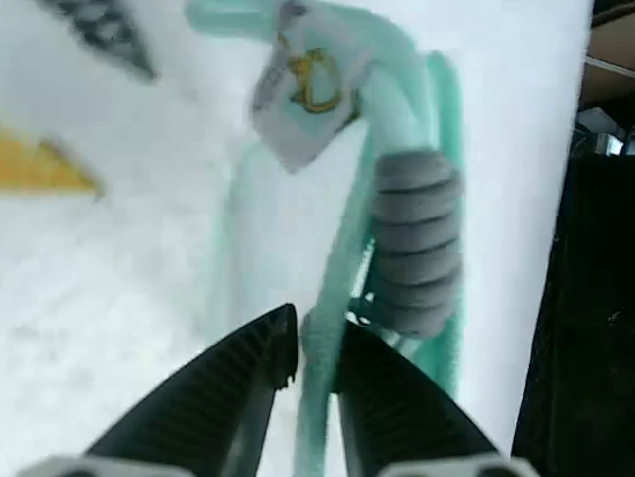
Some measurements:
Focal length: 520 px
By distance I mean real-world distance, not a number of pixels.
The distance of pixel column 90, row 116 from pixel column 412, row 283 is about 227 millimeters.
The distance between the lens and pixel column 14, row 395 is 278 millimeters.
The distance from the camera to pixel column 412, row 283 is 109 millimeters.
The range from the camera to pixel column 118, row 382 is 307 millimeters.
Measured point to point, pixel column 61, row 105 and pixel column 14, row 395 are 153 millimeters apart.
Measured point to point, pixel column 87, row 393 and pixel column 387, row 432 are 259 millimeters apart.
